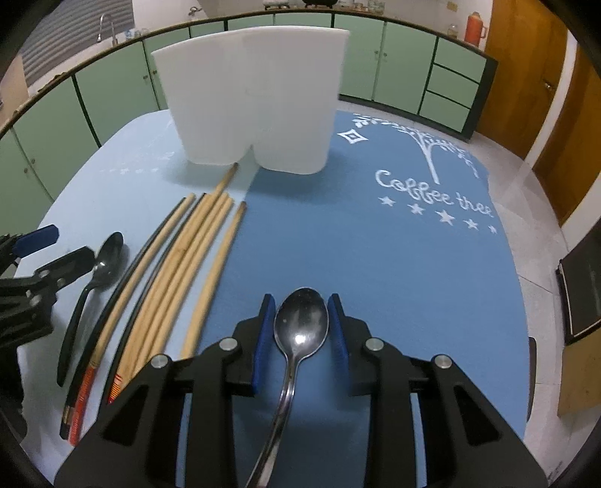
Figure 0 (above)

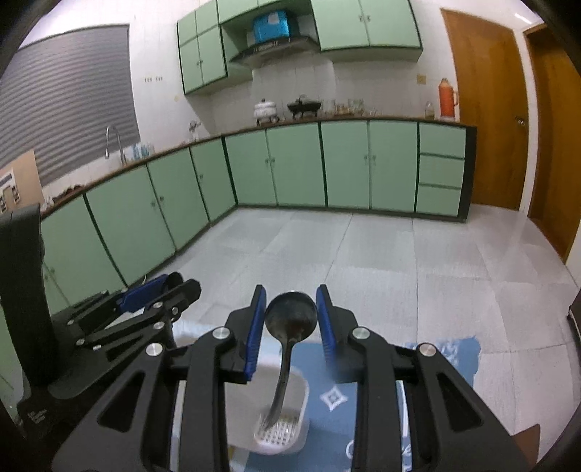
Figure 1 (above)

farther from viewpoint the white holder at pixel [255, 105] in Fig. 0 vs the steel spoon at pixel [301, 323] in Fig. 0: The white holder
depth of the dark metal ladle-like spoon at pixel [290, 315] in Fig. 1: 11.5 centimetres
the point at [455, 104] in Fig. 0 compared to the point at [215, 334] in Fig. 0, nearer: The point at [215, 334] in Fig. 0
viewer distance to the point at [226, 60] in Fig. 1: 156.5 centimetres
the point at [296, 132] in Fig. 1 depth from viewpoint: 162.2 centimetres
